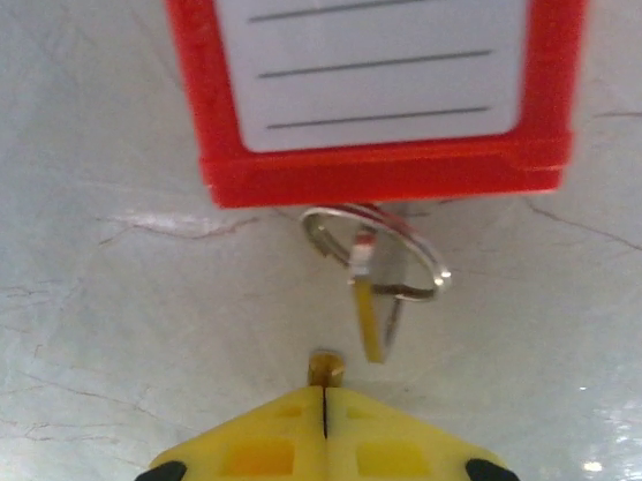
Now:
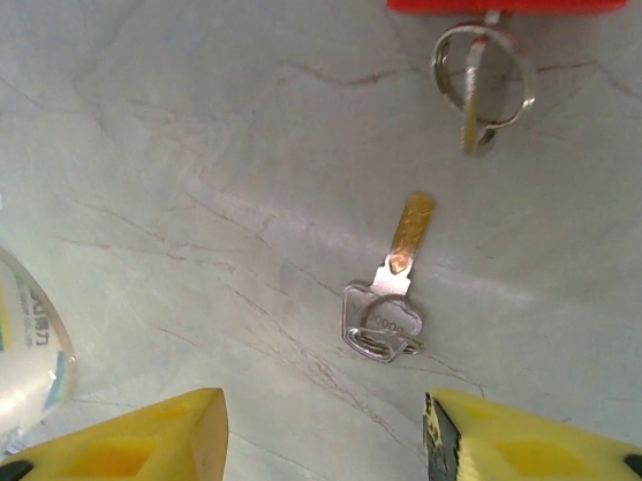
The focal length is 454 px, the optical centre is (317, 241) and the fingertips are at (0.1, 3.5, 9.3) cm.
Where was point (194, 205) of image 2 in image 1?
[40, 385]
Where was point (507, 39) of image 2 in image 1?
[397, 230]
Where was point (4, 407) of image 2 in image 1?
out of view
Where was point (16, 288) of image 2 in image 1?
out of view
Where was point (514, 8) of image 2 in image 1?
[401, 197]
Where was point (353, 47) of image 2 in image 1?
[191, 197]
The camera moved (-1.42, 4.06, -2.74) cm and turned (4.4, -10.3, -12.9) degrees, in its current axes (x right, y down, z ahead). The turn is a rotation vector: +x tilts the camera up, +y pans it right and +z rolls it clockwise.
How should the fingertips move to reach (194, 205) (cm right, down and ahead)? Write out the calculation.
Same point in image 1: (40, 385)
Lens distortion: small
With the camera's turn undone = (40, 385) rotated by (-4.4, 10.3, 12.9) degrees = (111, 356)
Shift in y = 356 − 205 = 151 px
Pixels from centre = 356 − 241 = 115 px
Depth = (focal length × move down − pixels from centre × move ahead) ÷ shift = (454 × 4.06 − 115 × (-2.74)) ÷ 151 = (1843.24 − (-315.1)) ÷ 151 = 2158.34 ÷ 151 = 14.3 cm
Right of the camera = (x − centre x) × depth ÷ focal length = (194 − 317) × 14.3 ÷ 454 = -3.9 cm
Down from the camera = (y − centre y) × depth ÷ focal length = (205 − 241) × 14.3 ÷ 454 = -1.1 cm
From the fingertips = (right, down, depth) − fingertips = (-3.9, -1.1, 14.3) − (0.1, 3.5, 9.3) = (-4.0, -4.6, 5.0) cm
Between the fingers? no
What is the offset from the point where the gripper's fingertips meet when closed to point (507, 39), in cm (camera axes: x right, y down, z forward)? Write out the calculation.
Same point in image 1: (397, 230)
Lens distortion: small
With the camera's turn undone = (397, 230) rotated by (-4.4, 10.3, 12.9) degrees = (481, 294)
Shift in y = 294 − 39 = 255 px
Pixels from centre = 294 − 241 = 53 px
Depth = (focal length × move down − pixels from centre × move ahead) ÷ shift = (454 × 4.06 − 53 × (-2.74)) ÷ 255 = (1843.24 − (-145.22)) ÷ 255 = 1988.46 ÷ 255 = 7.8 cm
Right of the camera = (x − centre x) × depth ÷ focal length = (507 − 317) × 7.8 ÷ 454 = 3.3 cm
Down from the camera = (y − centre y) × depth ÷ focal length = (39 − 241) × 7.8 ÷ 454 = -3.5 cm
From the fingertips = (right, down, depth) − fingertips = (3.3, -3.5, 7.8) − (0.1, 3.5, 9.3) = (3.2, -7.0, -1.5) cm
Between the fingers? no
